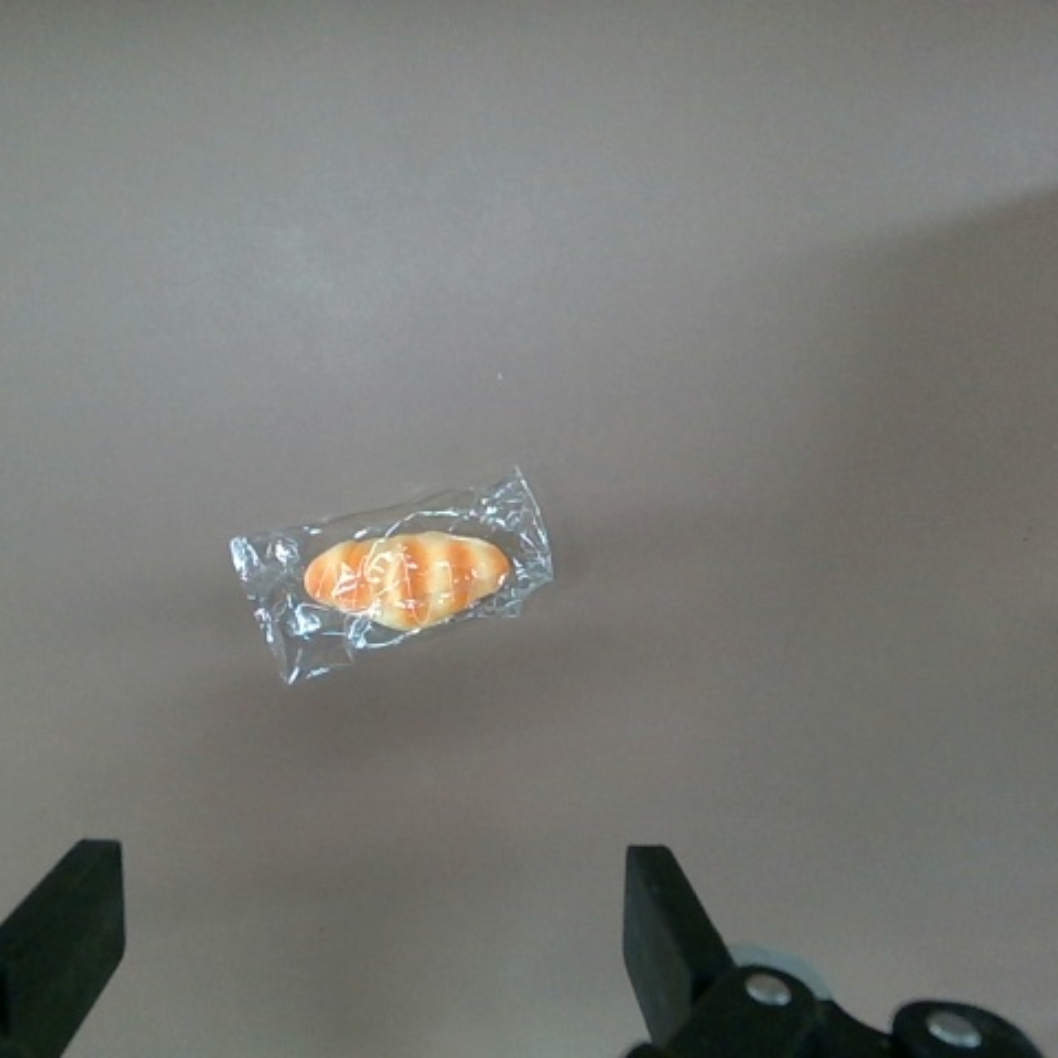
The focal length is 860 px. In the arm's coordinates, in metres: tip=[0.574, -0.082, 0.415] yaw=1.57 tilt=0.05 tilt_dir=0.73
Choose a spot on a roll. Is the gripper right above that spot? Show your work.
Roll: pixel (402, 580)
Where the gripper would land: (386, 494)
Gap right in the picture ≈ 0.009 m
Gap up in the picture ≈ -0.051 m
Picture right, in the arm's axes = (cos(yaw), sin(yaw)) = (cos(1.57), sin(1.57)) = (0.001, 1.000)
Picture up, in the arm's axes = (-sin(yaw), cos(yaw)) = (-1.000, 0.001)
Move = gap right × picture right + gap up × picture up = 0.009 × (0.001, 1.000) + (-0.051) × (-1.000, 0.001) = (0.051, 0.009) m
New position = tip + move = (0.574, -0.082) + (0.051, 0.009) = (0.625, -0.073) m
Length of the move = √(0.051² + 0.009²) = 0.052 m
Lined up (within 0.02 m)? 0.052 ≥ 0.02, so no
